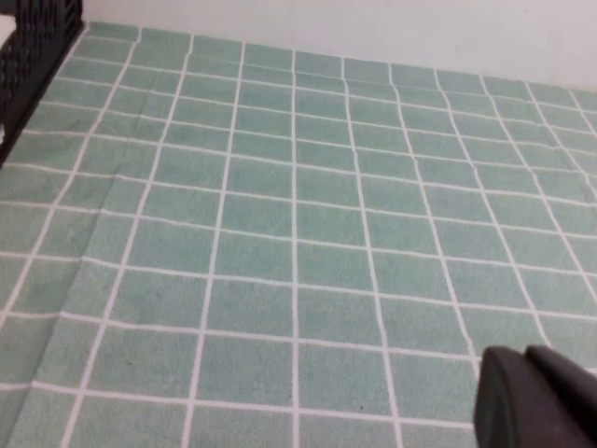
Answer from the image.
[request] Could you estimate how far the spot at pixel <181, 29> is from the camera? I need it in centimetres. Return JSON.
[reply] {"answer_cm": 55.9}
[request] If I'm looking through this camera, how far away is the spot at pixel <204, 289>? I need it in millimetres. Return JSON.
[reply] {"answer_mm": 312}
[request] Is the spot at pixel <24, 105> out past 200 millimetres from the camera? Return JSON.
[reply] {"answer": true}
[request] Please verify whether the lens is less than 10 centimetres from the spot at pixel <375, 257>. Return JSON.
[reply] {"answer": false}
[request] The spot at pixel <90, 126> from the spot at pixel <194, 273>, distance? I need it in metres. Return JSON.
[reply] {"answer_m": 0.162}
